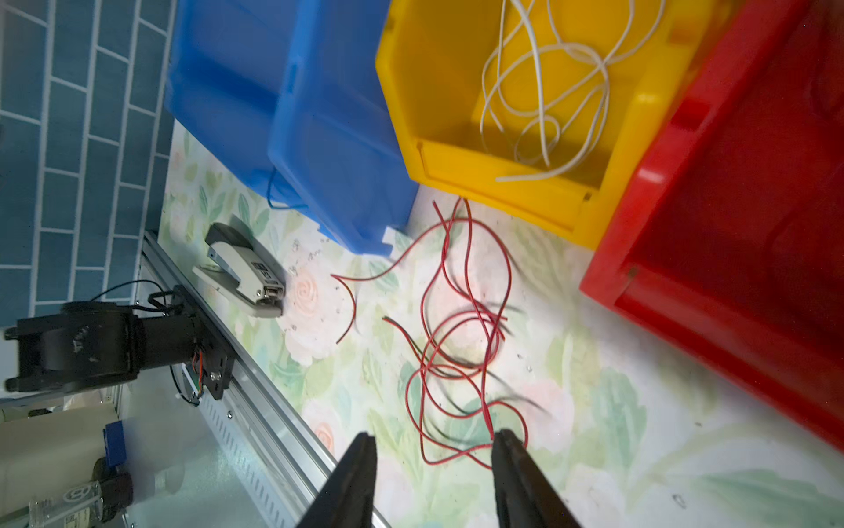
If the image were rotated by four quarter turns, would the stapler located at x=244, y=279 sit on the left or right?
left
Which side of the stapler do I put my fingers on to slide it closer to the gripper, right or left, in the camera view?
left
